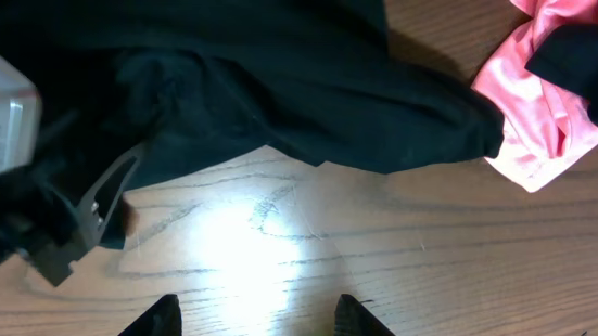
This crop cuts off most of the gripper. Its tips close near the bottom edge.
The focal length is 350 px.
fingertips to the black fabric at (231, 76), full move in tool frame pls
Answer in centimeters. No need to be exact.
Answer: Move 2 cm to the left, 5 cm up and 16 cm forward.
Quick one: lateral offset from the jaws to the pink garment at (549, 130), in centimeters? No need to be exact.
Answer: I'd say 19 cm to the right.
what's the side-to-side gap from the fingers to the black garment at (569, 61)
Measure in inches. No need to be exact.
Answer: That's 7 in to the right.
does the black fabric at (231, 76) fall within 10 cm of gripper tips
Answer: nope
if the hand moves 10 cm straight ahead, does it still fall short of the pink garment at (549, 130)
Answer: yep
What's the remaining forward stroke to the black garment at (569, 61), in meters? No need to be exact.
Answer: Approx. 0.15 m.
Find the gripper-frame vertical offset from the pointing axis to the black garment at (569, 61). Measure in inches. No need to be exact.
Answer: It's 2 in up in the gripper's frame.
